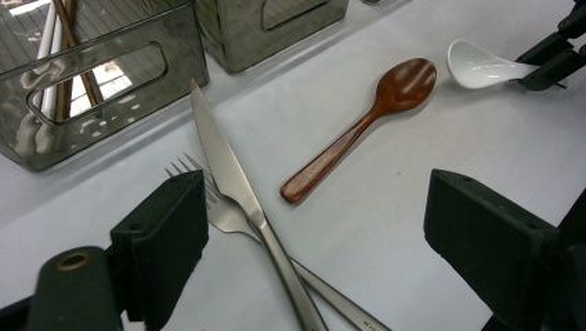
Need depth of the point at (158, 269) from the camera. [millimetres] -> 69 millimetres
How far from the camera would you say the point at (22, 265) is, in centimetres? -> 18.2 centimetres
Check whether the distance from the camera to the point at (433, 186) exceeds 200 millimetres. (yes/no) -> no
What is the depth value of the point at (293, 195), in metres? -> 0.210 metres
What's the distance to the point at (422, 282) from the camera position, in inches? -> 7.6 inches
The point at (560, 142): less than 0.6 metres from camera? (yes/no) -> yes
